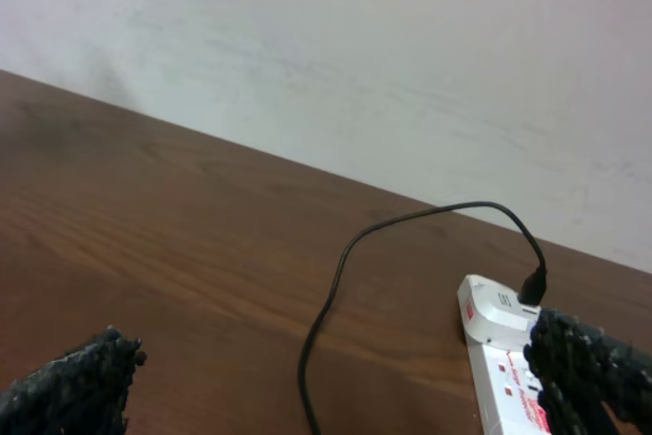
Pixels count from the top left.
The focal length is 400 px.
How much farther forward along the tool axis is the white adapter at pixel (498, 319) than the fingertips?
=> About 182mm
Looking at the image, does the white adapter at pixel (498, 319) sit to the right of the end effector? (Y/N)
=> Y
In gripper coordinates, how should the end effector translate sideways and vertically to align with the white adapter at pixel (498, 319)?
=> Right 142mm / down 139mm
